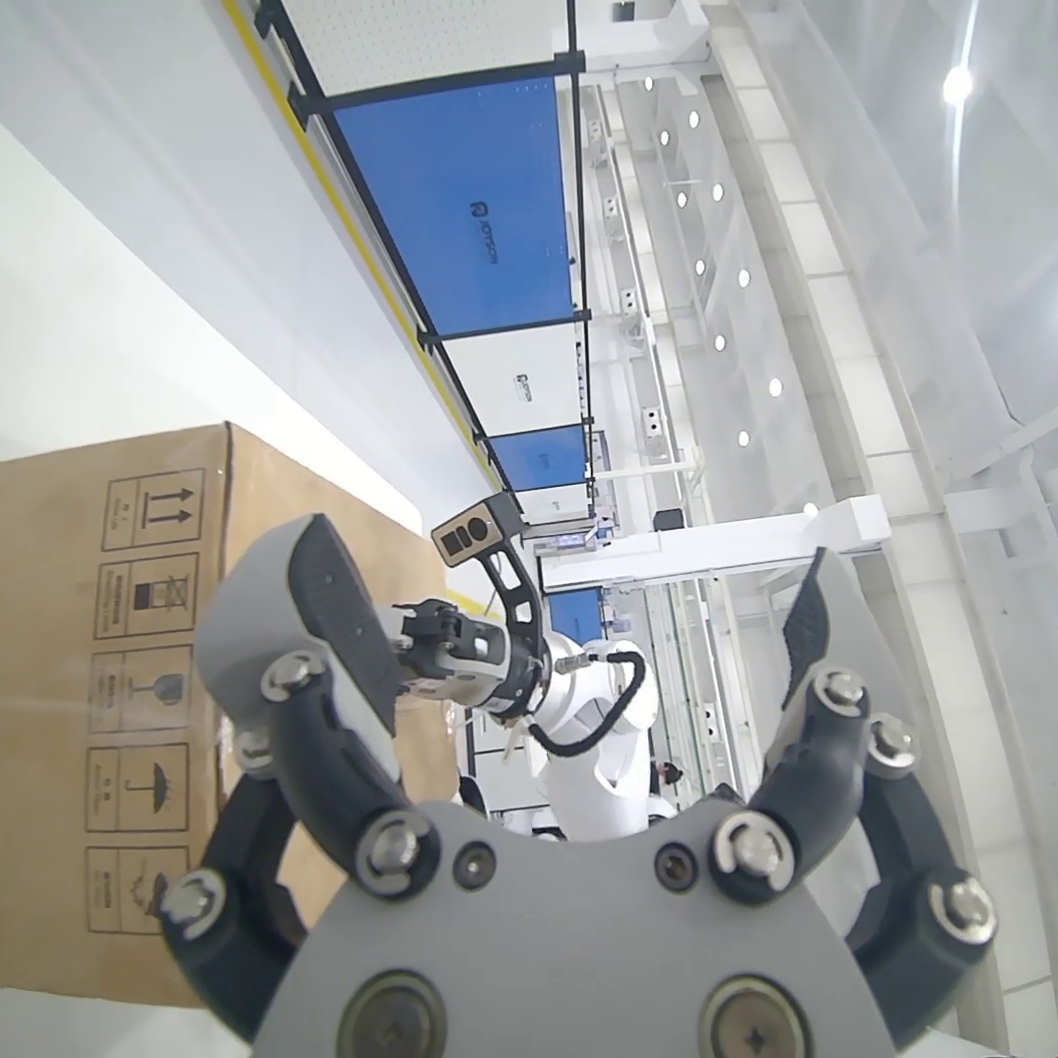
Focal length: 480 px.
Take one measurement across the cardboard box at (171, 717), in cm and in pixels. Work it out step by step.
Actual size ≈ 22.0 cm
Opposite edges: (132, 1001), (212, 427)
Size in the image = √((212 − 132)² + (1001 − 427)²) = 580 px
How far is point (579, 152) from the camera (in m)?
2.172
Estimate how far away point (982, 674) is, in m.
4.549
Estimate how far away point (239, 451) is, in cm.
20.9
